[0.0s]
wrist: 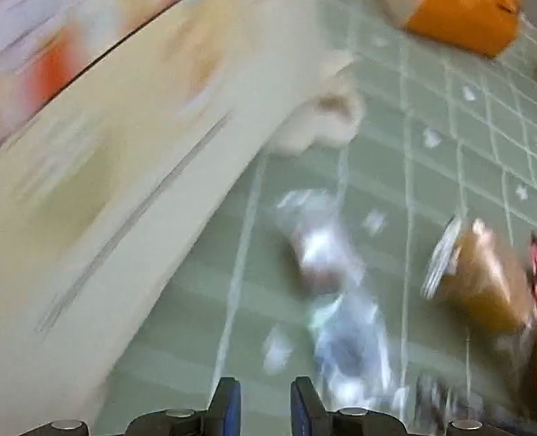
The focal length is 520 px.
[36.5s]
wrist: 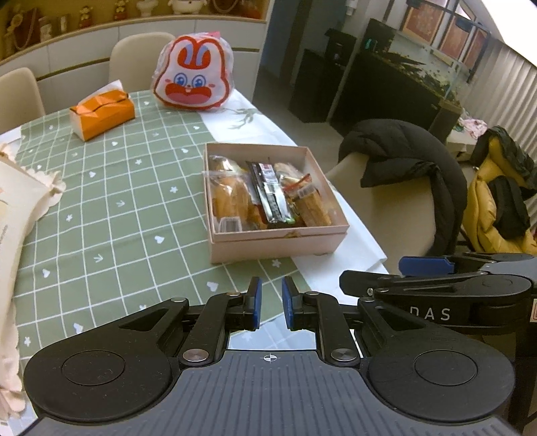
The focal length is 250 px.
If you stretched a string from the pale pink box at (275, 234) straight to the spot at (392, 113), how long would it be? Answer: 2017 mm
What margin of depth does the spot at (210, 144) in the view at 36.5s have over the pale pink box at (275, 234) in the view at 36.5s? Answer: 85 mm
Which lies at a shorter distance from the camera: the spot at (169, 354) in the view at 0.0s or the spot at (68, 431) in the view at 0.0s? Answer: the spot at (68, 431) in the view at 0.0s
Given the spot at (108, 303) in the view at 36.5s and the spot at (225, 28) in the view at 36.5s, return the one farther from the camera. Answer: the spot at (225, 28) in the view at 36.5s
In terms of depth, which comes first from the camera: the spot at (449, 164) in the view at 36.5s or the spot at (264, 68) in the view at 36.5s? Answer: the spot at (449, 164) in the view at 36.5s
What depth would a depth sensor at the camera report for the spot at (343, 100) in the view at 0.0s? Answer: 342 mm
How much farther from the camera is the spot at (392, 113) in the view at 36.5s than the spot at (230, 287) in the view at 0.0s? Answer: 1547 mm
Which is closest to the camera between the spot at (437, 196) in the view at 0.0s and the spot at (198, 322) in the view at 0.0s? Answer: the spot at (198, 322) in the view at 0.0s
